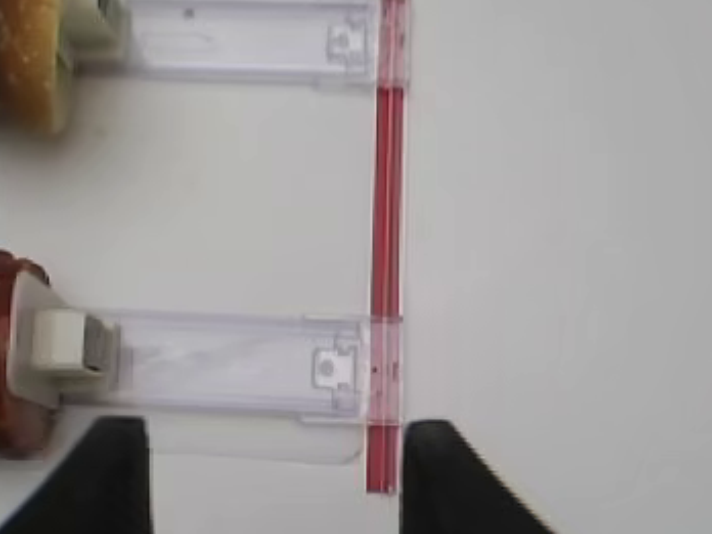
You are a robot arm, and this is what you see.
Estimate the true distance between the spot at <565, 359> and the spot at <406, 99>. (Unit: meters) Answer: Around 0.112 m.
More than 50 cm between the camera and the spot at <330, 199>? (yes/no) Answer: No.
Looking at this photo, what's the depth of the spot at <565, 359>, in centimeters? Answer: Around 35.6 cm.
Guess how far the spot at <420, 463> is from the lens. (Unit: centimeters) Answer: Around 10.6 cm.
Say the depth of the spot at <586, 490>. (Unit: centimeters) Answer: Around 34.6 cm.
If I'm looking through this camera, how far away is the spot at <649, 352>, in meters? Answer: Around 0.358 m.
